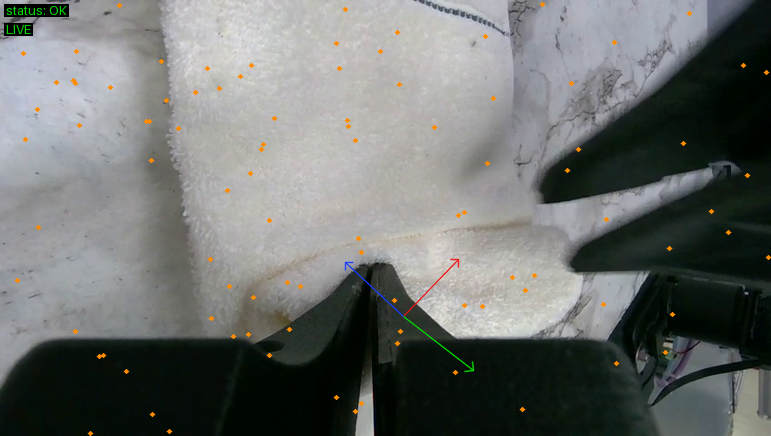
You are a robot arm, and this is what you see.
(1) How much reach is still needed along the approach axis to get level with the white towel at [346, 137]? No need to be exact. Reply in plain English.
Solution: 3 centimetres along the approach axis.
